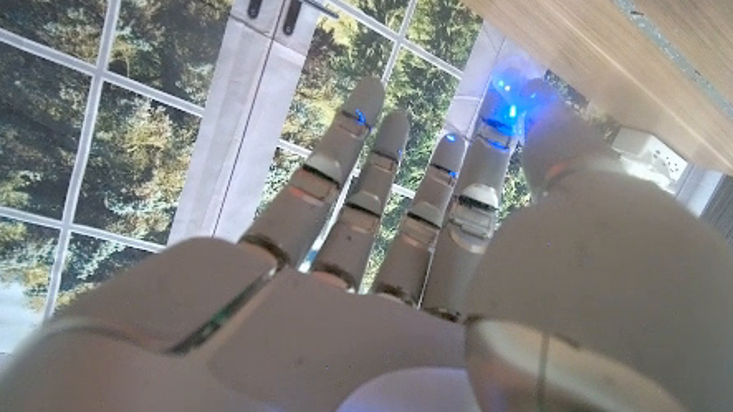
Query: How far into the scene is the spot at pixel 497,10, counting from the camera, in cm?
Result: 50.5 centimetres or so.
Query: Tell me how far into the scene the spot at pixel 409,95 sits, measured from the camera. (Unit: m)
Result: Approximately 0.574 metres.
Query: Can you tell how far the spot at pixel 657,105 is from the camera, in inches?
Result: 19.5 inches or so.
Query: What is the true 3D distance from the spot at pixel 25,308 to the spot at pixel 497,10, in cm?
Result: Somewhere around 75.4 centimetres.
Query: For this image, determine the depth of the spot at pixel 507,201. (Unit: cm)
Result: Its depth is about 67.4 centimetres.
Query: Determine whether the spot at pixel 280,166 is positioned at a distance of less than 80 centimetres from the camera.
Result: Yes
